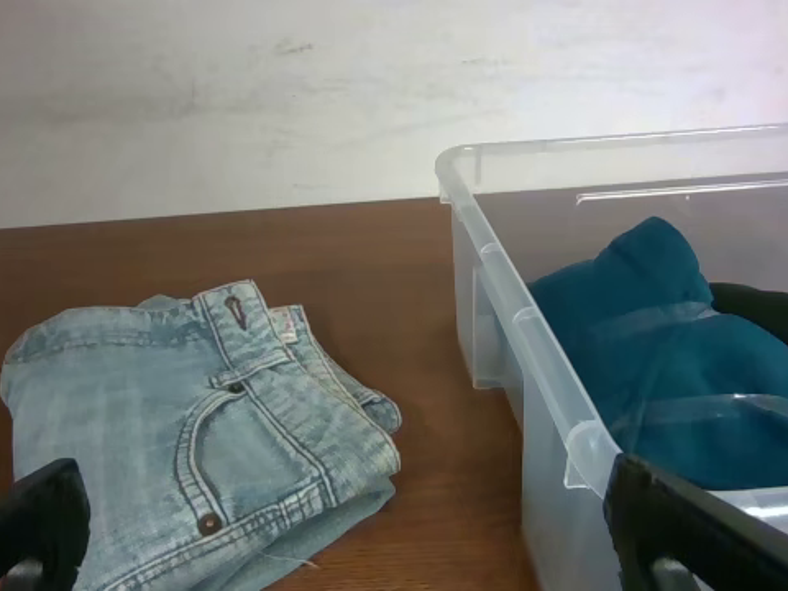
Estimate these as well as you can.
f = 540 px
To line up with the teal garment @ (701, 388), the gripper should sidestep right.
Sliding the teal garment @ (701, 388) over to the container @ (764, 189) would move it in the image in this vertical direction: up.
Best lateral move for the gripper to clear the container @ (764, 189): left.
